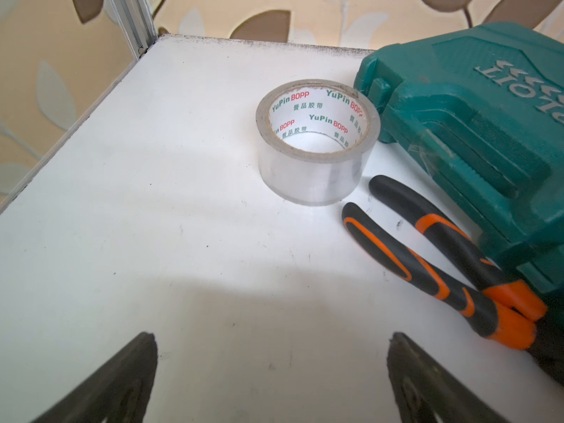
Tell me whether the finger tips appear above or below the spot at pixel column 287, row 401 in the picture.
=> above
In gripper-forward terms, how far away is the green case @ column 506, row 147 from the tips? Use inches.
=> 4 inches
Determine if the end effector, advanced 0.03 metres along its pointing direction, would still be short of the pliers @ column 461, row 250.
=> yes
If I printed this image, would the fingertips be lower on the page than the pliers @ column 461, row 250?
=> yes
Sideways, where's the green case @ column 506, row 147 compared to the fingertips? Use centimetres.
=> right: 16 centimetres
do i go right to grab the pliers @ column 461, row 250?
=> yes
